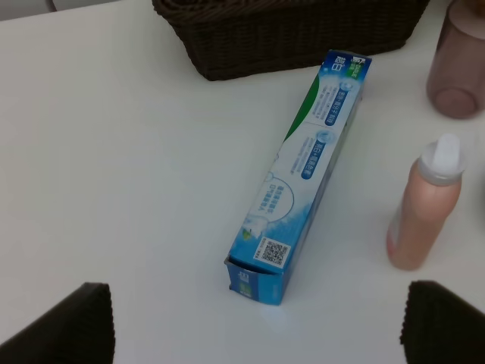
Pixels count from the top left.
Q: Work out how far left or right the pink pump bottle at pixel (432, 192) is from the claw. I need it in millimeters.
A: 114 millimeters to the right.
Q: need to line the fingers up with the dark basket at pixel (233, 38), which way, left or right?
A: Left.
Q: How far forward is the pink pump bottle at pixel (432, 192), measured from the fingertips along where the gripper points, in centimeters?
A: 16.5 centimeters.
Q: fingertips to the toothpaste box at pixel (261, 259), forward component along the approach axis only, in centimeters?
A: 16.5 centimeters.
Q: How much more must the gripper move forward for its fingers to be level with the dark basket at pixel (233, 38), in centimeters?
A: 36.6 centimeters.
